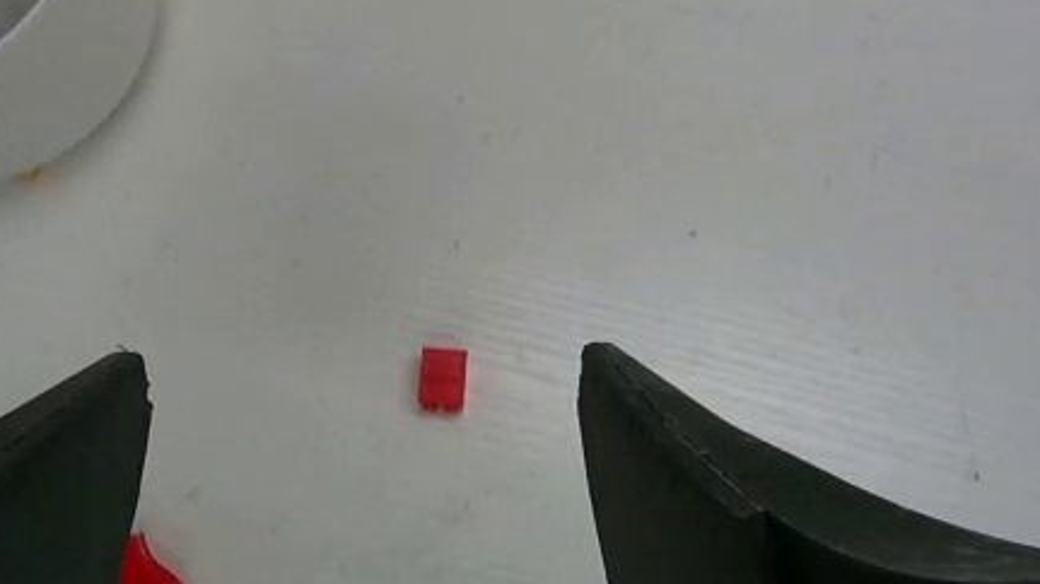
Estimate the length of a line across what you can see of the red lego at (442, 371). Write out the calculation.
True size ≈ 2.1 cm
Edges: (440, 410), (444, 348)
Size in the image = √((444 - 440)² + (410 - 348)²) = 62 px
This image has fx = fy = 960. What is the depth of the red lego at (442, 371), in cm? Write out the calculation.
Depth = focal length × true size / size in the image = 960 × 2.1 / 62 = 32.5 cm
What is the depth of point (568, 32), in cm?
37.8
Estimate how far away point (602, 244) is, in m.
0.35
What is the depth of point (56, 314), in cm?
35.9
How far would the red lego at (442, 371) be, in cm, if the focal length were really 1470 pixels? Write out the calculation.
Depth = focal length × true size / size in the image = 1470 × 2.1 / 62 = 49.8 cm
